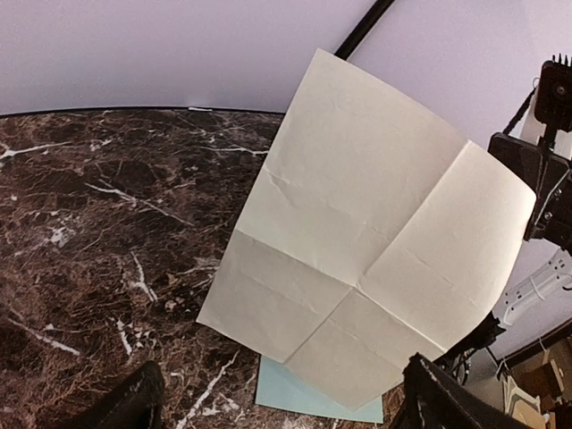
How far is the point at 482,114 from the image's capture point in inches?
24.52

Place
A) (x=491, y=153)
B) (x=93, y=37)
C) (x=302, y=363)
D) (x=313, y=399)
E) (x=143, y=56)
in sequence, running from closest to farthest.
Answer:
(x=491, y=153)
(x=302, y=363)
(x=313, y=399)
(x=93, y=37)
(x=143, y=56)

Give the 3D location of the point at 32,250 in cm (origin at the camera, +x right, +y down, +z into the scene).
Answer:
(-27.8, 3.9, 26.8)

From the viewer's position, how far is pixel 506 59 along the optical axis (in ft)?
1.788

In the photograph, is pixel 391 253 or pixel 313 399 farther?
pixel 313 399

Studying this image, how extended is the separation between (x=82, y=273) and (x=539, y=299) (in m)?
0.718

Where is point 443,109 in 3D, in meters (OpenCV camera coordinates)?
(0.429, -0.276, 0.685)

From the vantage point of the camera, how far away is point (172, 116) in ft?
1.862

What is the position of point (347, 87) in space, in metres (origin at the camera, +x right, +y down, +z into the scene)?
(0.036, -0.068, 0.149)

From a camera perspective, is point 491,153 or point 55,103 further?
point 55,103

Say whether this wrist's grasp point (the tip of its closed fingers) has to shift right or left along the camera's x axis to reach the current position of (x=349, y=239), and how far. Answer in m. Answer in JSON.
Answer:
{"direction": "right", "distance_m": 0.043}

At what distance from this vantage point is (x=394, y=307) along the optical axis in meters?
0.196

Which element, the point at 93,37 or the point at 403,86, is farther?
the point at 403,86

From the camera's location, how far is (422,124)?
141 millimetres

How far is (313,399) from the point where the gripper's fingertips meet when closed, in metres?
0.317

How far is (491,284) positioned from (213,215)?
388 millimetres

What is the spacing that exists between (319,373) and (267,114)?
0.701 metres

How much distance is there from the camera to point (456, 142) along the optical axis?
137 millimetres

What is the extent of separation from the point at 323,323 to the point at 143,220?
0.280 metres

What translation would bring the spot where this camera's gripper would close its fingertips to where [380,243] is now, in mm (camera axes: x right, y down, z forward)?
(61, -37, 91)

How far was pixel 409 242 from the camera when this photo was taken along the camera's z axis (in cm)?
17.4

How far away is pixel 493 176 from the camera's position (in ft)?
0.447

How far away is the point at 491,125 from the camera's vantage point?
2.015 ft

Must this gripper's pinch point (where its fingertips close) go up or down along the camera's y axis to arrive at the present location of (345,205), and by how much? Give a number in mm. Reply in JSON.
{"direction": "up", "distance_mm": 60}

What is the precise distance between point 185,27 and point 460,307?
1.918 feet

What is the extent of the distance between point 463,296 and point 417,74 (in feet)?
2.412

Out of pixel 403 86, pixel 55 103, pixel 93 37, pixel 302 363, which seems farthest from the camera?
pixel 403 86
